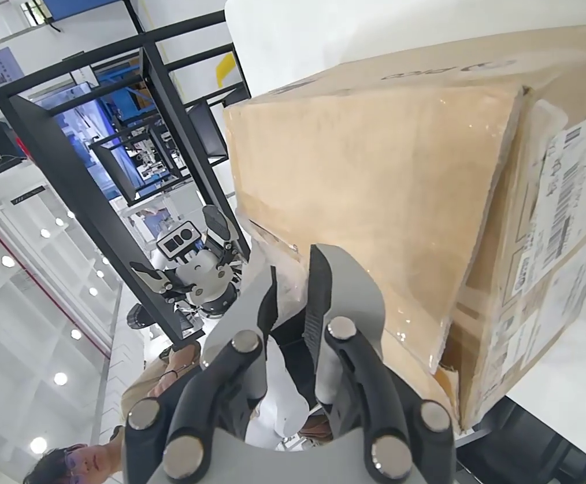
[INFO] viewer distance to pixel <501, 199>: 9.2 cm.
[INFO] pixel <499, 312> depth estimate: 12.7 cm.
[INFO] Euclidean distance pixel <499, 312> to pixel <538, 292>: 4.4 cm.
[INFO] depth reading for pixel <538, 292>: 14.6 cm.
[INFO] pixel <546, 337>/pixel <474, 80> closer to camera: Pixel <474, 80>.
[INFO] Euclidean distance pixel <345, 309> to pixel <485, 224>: 6.3 cm.
[INFO] viewer distance to pixel <485, 224>: 10.1 cm.
